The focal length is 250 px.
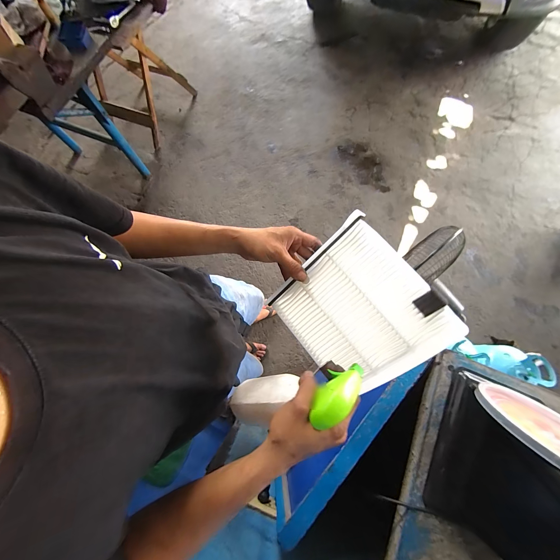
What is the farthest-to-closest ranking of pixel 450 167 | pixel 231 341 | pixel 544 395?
pixel 450 167
pixel 544 395
pixel 231 341

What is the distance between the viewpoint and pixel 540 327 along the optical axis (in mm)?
1419

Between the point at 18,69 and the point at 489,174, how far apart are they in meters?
2.455

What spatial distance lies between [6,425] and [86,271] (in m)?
0.113

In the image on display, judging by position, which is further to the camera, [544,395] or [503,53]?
[503,53]

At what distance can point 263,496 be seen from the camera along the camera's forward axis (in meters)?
0.670

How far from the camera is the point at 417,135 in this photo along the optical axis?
1.802 m

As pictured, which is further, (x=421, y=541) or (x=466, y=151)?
(x=466, y=151)

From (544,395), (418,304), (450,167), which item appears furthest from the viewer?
(450,167)

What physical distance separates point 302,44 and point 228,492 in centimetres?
285.5

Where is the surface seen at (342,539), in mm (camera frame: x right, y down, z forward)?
(154, 638, 631)

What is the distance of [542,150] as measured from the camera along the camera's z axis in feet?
5.402

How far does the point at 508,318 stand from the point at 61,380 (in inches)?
75.15

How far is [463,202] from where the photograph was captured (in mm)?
1637

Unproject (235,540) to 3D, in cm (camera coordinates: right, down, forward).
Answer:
(-9.3, 53.9, 52.7)

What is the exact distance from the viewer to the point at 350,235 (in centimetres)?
38.3

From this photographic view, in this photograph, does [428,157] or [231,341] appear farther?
[428,157]

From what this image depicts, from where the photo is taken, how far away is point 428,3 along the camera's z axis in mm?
1488

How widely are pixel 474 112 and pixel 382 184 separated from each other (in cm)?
88.8

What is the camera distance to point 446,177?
169.1 centimetres

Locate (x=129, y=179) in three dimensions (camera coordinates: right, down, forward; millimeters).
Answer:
(-1134, -762, 1852)

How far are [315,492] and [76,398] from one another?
0.530m

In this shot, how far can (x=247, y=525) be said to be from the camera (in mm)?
582
